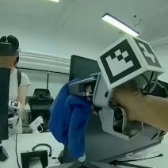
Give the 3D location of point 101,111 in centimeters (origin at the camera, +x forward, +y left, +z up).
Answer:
(22.5, -3.5, -5.2)

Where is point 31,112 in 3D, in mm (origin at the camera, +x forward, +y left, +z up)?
(2237, 1066, -545)

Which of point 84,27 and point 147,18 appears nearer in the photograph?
point 147,18

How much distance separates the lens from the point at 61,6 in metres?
2.81

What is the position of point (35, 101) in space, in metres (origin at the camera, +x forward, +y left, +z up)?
(2.270, 0.976, -0.323)

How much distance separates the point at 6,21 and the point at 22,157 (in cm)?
349.1

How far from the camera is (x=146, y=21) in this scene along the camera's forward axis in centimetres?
315.5

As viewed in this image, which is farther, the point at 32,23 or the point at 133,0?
the point at 32,23

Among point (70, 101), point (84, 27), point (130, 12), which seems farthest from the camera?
point (84, 27)

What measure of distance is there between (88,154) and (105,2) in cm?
333.3

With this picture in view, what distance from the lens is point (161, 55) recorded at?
326.1 centimetres

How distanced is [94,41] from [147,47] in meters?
4.00

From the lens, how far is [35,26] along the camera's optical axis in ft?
10.06

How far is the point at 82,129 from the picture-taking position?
0.26 metres

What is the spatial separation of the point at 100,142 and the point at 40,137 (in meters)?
0.67

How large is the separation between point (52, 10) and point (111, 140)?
341.3 cm

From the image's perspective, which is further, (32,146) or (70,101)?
(32,146)

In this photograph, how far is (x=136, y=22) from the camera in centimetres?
326.9

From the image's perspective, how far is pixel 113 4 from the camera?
2.78 meters

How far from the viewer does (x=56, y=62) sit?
332.4cm

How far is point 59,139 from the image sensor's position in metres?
0.26

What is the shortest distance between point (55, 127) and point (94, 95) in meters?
0.13

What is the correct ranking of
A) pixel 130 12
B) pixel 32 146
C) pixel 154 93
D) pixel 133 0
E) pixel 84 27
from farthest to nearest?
pixel 84 27, pixel 130 12, pixel 133 0, pixel 32 146, pixel 154 93
